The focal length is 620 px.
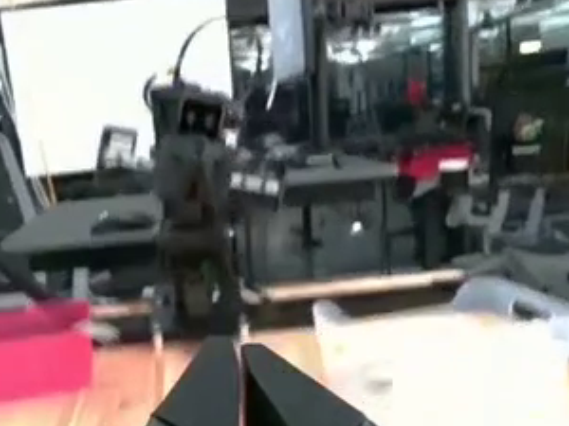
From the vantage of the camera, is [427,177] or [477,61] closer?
[427,177]

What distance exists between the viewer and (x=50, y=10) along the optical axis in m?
3.081

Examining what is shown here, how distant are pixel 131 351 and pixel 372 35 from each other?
3.266 meters

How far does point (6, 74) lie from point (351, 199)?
101.71 inches

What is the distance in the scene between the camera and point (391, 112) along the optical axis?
12.326 feet

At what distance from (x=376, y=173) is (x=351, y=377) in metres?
0.679

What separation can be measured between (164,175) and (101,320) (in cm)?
32.0

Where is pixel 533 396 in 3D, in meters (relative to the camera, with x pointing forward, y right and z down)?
(0.545, 0.208, 0.157)

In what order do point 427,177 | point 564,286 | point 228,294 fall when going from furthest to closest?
point 564,286 > point 427,177 > point 228,294

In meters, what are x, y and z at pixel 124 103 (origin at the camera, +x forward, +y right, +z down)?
(3.185, -0.848, -0.578)

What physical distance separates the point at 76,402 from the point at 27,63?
290.4cm

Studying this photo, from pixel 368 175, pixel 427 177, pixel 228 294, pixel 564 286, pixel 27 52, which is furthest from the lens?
pixel 564 286

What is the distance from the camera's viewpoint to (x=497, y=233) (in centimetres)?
362.9

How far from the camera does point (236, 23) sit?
343.8cm

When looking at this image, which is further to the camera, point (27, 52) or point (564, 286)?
point (564, 286)

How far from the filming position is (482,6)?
3.892 meters

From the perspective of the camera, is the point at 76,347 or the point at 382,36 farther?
the point at 382,36

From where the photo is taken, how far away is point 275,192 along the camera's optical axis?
61.7 centimetres

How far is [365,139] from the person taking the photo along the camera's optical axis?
12.339ft

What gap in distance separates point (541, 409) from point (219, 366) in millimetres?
521

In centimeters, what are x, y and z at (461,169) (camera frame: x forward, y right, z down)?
(245.0, 65.1, -15.8)

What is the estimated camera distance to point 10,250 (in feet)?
3.646

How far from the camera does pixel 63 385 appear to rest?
607 mm
